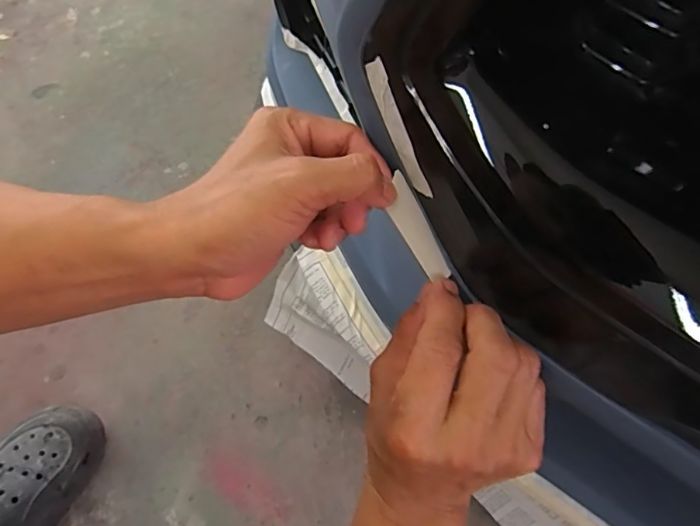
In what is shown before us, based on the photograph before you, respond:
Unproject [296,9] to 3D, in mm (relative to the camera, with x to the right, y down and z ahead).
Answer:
(-60, -286, 570)

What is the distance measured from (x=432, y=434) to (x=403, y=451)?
1.6 cm

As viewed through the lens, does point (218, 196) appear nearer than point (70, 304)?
Yes

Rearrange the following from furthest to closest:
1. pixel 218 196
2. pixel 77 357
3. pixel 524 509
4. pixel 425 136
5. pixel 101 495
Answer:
1. pixel 77 357
2. pixel 101 495
3. pixel 524 509
4. pixel 425 136
5. pixel 218 196

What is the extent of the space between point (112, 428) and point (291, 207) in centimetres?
55.5

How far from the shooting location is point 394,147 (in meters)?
0.262

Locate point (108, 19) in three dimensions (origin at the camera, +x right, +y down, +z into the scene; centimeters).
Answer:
(-49.7, -50.1, 103.6)

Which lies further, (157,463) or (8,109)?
(8,109)

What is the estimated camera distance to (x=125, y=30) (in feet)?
3.356

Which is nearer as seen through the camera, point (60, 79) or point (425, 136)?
point (425, 136)

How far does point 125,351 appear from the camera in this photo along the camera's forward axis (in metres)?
0.693

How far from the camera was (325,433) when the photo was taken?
2.094 ft

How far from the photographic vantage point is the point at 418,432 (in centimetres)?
23.2

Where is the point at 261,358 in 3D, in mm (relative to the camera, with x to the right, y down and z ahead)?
(-120, 129, 687)

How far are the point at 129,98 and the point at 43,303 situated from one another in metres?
0.796

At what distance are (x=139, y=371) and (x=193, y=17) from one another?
0.743 metres

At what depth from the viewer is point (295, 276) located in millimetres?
560

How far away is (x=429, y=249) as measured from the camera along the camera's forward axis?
27.7cm

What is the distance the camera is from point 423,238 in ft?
0.907

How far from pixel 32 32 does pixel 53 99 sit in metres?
0.209

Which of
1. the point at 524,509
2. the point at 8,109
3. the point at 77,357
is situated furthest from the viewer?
the point at 8,109

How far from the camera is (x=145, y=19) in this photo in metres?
1.040

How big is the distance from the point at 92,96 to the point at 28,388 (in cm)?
55.2
